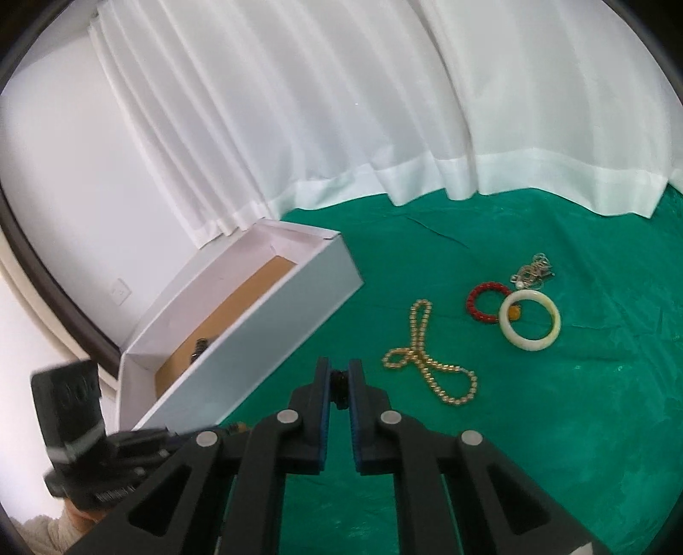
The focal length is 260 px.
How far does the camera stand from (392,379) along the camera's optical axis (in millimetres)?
277

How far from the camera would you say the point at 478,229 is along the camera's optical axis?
1.258 ft

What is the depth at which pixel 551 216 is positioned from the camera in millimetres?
303

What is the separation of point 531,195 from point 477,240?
0.167 metres

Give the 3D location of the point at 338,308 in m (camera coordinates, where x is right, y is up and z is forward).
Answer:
(0.000, -0.021, 0.399)

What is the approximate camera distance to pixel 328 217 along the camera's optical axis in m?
0.654

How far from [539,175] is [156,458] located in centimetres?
64.3

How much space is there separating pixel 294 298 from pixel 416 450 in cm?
30.0

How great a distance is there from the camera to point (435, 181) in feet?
1.678

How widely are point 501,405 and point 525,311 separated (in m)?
0.119

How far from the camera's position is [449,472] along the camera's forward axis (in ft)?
0.199

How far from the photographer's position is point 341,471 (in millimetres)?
218

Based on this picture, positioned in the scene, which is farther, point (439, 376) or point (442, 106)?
point (442, 106)

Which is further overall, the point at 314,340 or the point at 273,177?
the point at 273,177

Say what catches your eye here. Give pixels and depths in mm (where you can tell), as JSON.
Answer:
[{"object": "white box", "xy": [273, 324], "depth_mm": 342}, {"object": "gold bead necklace", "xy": [426, 363]}, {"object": "white curtain", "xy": [384, 107], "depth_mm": 425}, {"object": "red bead bracelet", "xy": [485, 301]}, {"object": "green cloth", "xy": [555, 427]}, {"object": "cream bangle", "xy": [529, 319]}]

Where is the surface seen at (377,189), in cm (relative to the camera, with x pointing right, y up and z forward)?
(9.9, 26.2, 61.5)

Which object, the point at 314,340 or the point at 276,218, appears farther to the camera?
the point at 276,218

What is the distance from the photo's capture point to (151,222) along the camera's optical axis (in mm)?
915
